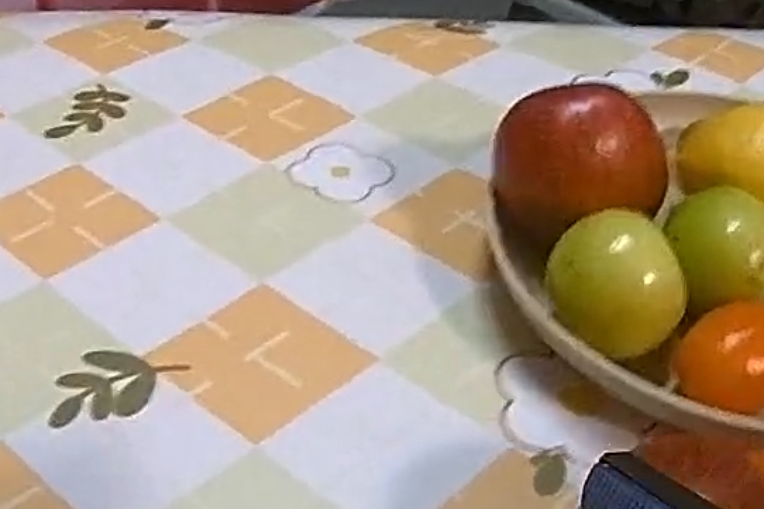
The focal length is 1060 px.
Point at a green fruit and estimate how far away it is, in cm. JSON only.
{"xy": [609, 275], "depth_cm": 31.7}
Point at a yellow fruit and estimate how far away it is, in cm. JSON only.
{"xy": [757, 148], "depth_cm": 35.4}
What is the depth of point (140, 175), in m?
0.44
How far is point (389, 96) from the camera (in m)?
0.49
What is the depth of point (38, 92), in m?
0.50
